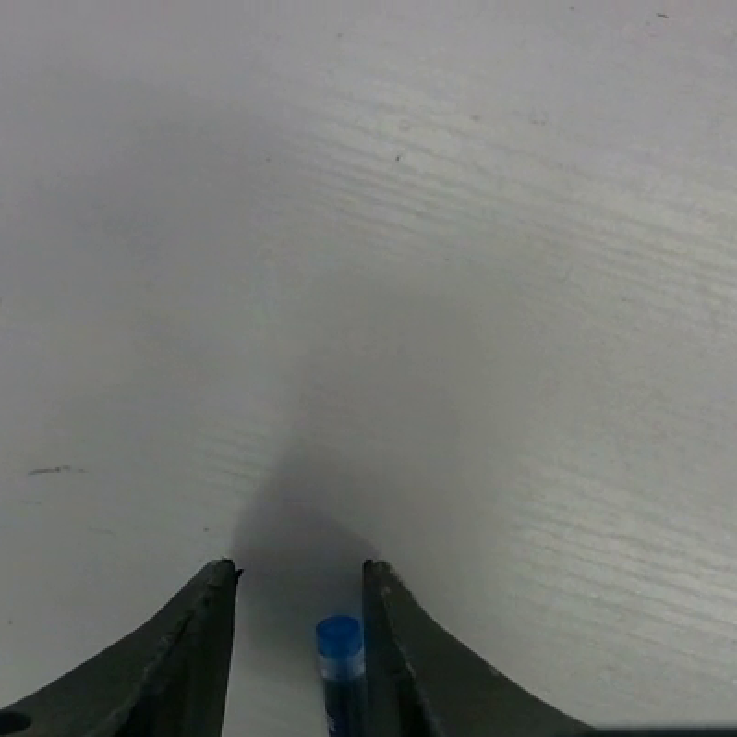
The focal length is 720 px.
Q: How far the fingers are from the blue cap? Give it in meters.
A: 0.015 m, roughly.
